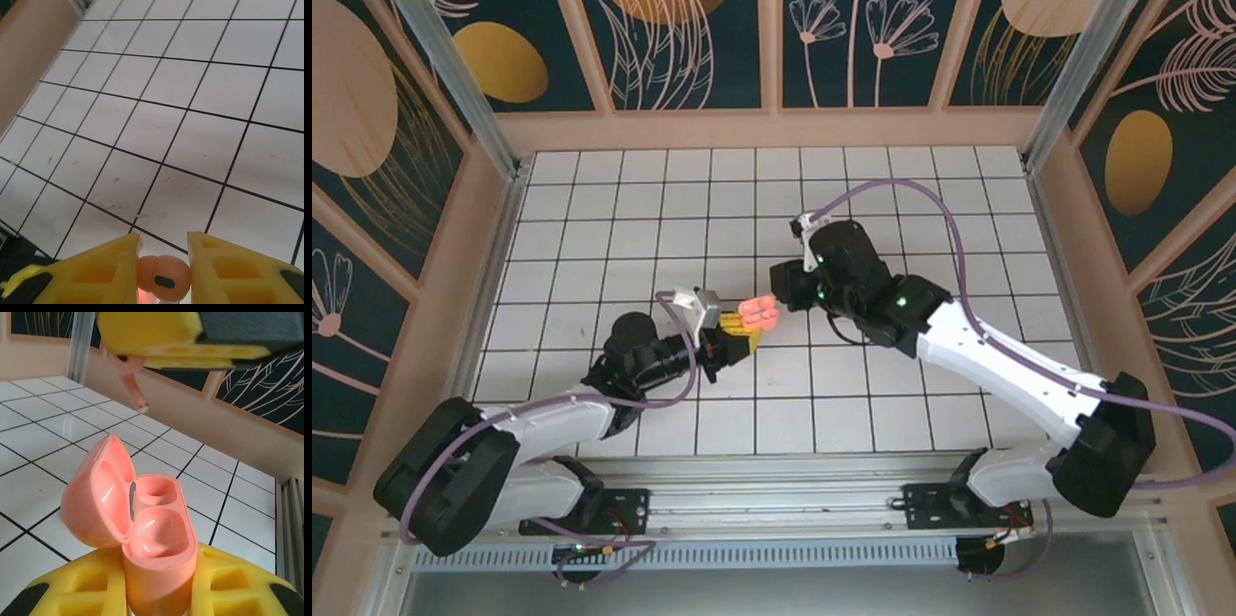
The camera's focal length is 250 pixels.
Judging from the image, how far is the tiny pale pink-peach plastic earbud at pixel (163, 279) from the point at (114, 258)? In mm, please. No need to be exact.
27 millimeters
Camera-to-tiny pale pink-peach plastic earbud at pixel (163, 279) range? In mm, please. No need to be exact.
88 millimeters
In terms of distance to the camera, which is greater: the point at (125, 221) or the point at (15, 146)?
the point at (15, 146)
